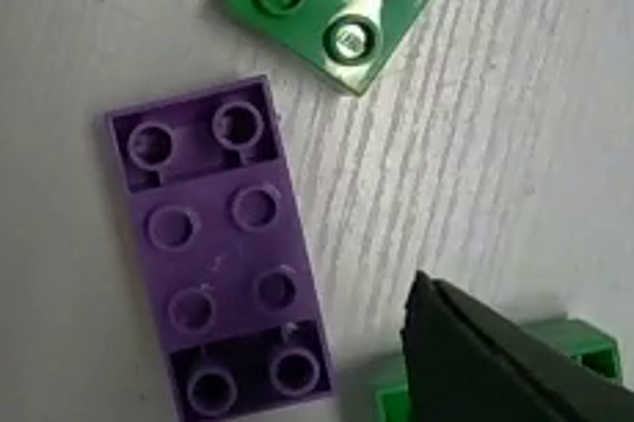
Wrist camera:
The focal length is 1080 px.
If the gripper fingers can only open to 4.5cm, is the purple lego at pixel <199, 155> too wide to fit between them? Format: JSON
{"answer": false}
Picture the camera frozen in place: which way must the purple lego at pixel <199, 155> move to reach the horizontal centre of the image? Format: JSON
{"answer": "right"}
